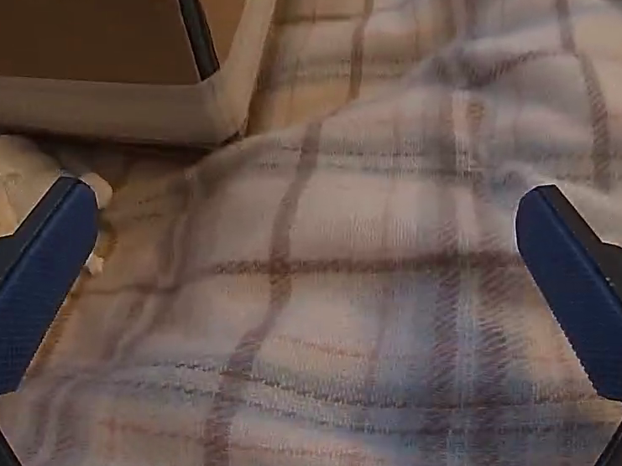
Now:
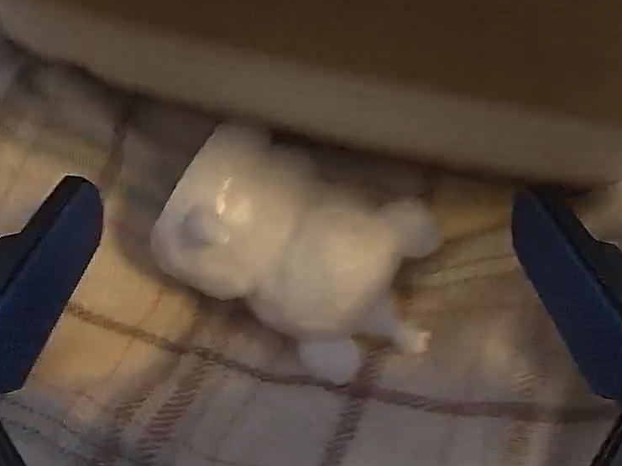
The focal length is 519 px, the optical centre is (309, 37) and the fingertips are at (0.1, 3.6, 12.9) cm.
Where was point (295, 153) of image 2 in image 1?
[45, 148]
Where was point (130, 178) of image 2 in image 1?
out of view
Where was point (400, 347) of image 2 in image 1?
[90, 270]
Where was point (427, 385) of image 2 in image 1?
[111, 286]
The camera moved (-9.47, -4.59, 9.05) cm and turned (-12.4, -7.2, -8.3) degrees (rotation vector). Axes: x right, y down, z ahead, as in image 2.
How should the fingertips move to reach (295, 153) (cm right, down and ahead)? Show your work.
Match in image 1: (45, 148)
Lens distortion: too large to triangulate
Depth ≈ 13.8 cm
Right of the camera = (x - centre x) × depth / focal length = (295 - 309) × 13.8 / 519 = -0.4 cm
Down from the camera = (y - centre y) × depth / focal length = (153 - 37) × 13.8 / 519 = 3.1 cm
Offset = (right, down, depth) - fingertips = (-0.4, 3.1, 13.8) - (0.1, 3.6, 12.9) = (-0.5, -0.5, 0.9) cm
Would the fingertips close on that exact spot? maybe
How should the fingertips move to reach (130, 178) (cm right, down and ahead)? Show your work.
Match in image 1: out of view, so can't triangulate
Depth ≈ 14.7 cm
Right of the camera ≈ -5.4 cm
Down from the camera ≈ 4.3 cm
Offset = (right, down, depth) - fingertips = (-5.4, 4.3, 14.7) - (0.1, 3.6, 12.9) = (-5.5, 0.7, 1.8) cm
Would the fingertips close on that exact spot? no
